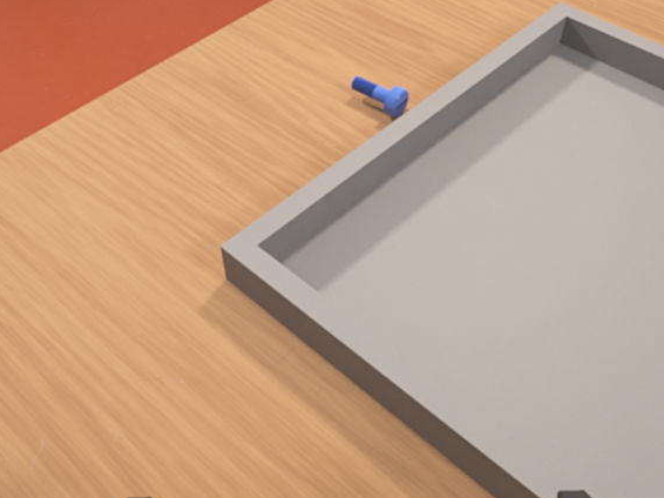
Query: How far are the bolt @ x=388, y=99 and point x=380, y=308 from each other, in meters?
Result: Around 0.096 m.
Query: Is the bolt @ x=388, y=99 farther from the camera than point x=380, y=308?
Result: Yes.
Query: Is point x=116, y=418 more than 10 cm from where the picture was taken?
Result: Yes.
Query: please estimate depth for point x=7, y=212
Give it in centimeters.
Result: It's about 25.6 cm away.
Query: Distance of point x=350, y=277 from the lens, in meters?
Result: That's 0.233 m.
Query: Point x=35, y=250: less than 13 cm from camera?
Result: No.
